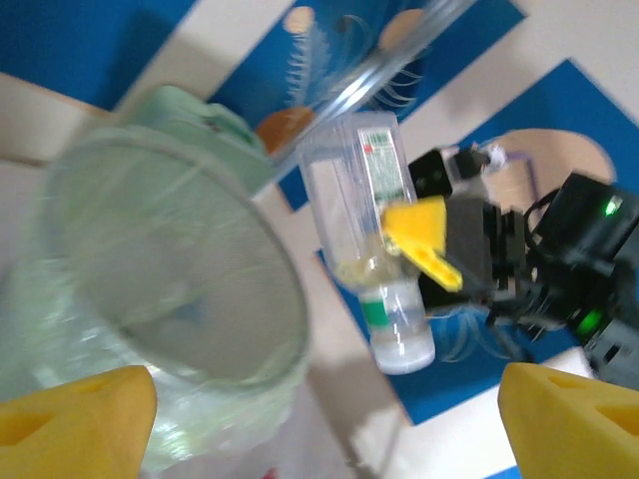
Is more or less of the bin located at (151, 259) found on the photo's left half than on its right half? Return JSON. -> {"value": "more"}
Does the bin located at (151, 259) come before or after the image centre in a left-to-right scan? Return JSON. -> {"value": "before"}
